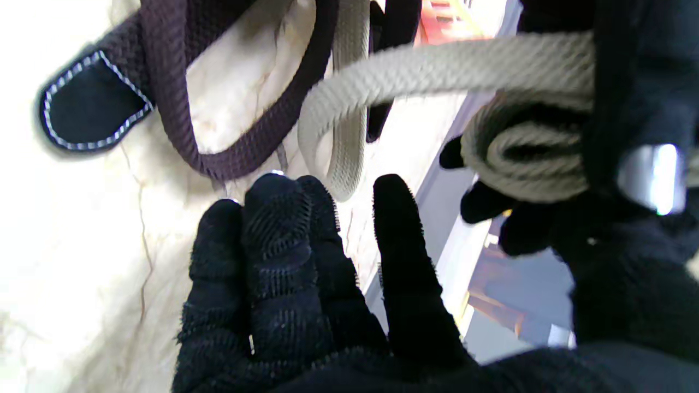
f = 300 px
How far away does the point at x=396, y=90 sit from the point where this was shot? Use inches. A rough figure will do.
4 in
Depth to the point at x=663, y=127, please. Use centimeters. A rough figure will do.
8 cm
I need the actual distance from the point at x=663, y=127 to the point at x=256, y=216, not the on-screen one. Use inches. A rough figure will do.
4 in
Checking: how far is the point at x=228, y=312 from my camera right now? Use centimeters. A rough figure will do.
9 cm
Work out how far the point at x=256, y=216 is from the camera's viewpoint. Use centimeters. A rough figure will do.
9 cm
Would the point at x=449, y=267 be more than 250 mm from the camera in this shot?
yes
